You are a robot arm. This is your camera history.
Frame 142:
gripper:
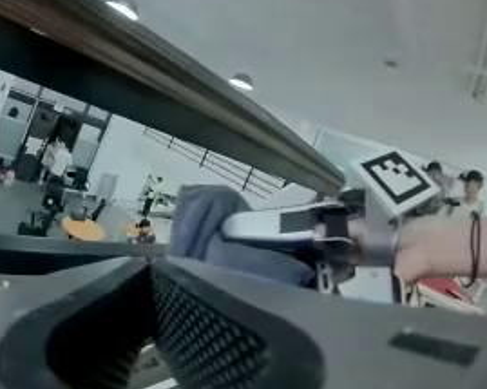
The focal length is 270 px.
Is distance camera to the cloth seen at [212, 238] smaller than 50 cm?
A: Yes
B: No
A

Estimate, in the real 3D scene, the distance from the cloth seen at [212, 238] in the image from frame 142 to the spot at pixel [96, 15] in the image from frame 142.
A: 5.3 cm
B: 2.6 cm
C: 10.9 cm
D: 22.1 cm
D

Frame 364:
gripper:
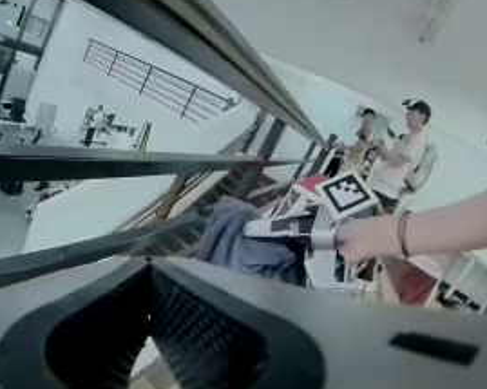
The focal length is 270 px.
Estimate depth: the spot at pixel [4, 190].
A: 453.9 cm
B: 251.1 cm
A

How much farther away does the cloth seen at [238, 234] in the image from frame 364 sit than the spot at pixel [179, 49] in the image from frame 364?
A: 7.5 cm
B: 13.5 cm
B

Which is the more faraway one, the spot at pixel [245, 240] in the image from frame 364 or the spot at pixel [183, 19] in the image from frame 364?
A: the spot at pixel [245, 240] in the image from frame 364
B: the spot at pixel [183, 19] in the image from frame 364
A

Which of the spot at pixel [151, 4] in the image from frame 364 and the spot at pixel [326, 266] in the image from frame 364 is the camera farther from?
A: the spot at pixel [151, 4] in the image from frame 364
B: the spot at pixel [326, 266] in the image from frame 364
B

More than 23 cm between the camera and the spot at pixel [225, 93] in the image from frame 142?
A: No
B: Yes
B

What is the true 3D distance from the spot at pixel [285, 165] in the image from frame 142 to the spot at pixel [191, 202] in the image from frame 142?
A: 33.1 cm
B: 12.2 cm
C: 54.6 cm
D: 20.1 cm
A

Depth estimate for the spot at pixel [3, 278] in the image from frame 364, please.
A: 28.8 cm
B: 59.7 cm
A

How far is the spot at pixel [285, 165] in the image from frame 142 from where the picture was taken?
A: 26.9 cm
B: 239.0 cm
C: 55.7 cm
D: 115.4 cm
C

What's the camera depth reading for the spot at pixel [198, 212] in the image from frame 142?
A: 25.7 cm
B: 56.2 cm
A

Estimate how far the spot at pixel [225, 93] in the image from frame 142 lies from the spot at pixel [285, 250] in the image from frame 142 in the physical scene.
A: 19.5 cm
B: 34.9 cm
A

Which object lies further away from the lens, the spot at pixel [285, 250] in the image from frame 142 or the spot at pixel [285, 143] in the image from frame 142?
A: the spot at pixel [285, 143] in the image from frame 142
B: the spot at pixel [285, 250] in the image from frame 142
A

